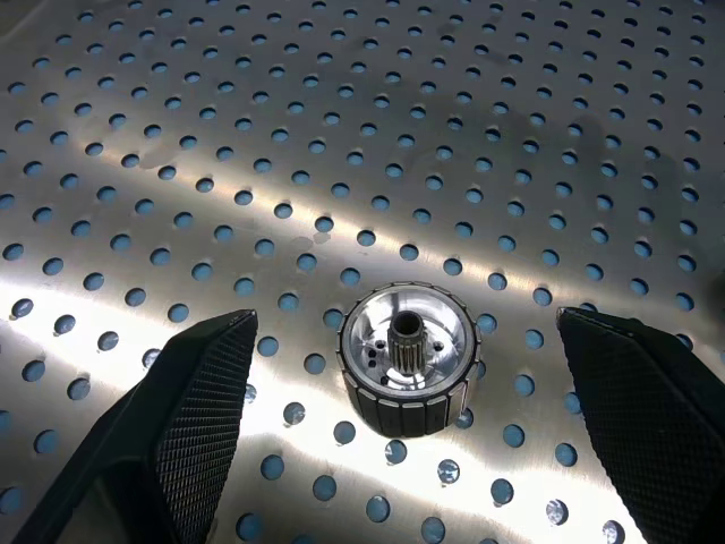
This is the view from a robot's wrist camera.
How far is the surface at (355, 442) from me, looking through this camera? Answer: 6 in.
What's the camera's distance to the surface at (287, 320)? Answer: 7 in.
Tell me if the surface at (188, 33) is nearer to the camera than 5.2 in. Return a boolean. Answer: False
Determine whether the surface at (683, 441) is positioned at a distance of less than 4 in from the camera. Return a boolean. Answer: True
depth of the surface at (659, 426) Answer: 3 in.
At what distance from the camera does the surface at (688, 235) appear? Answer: 8 in.
